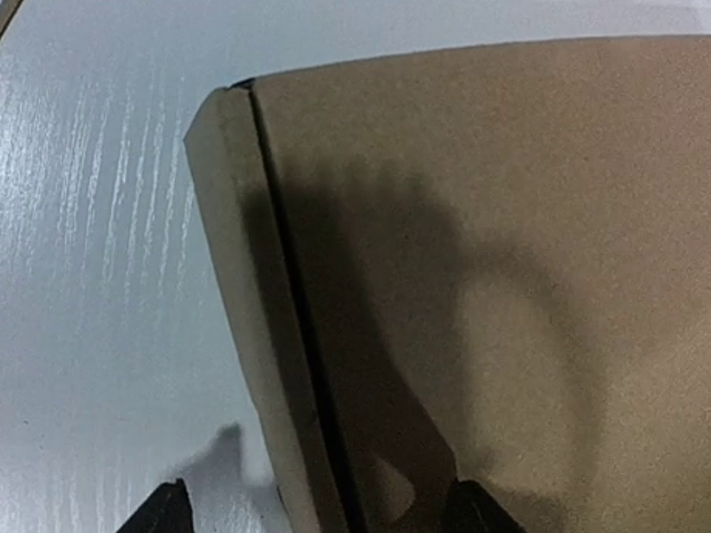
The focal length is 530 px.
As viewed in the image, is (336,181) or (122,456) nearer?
(336,181)

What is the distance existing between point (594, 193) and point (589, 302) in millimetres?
23

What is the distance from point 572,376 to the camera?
0.104 meters

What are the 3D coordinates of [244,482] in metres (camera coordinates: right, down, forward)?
(-0.031, 0.064, 0.144)

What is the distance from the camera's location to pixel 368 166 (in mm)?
86

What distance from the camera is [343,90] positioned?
0.084 m

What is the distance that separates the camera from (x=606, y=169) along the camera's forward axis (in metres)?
0.109

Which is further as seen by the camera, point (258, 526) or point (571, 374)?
point (258, 526)

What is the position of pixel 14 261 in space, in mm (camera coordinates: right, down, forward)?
(-86, 0, 115)

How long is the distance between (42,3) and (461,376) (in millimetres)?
136

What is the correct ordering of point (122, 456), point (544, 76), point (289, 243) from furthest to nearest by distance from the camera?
point (122, 456)
point (544, 76)
point (289, 243)

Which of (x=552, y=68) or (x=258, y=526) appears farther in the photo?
(x=258, y=526)

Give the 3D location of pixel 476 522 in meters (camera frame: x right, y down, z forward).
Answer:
(0.020, 0.042, 0.079)

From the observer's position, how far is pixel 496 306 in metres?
0.096

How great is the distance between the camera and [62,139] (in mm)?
117

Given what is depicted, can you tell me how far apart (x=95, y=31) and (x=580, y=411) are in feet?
0.490

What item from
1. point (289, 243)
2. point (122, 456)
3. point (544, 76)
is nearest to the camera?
point (289, 243)

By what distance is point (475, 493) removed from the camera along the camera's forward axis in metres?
0.087

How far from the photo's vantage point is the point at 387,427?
0.087m

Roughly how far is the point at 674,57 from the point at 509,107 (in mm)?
71

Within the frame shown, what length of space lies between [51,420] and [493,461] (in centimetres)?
10.9

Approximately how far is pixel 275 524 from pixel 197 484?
0.095 ft

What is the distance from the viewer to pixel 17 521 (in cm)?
11.7
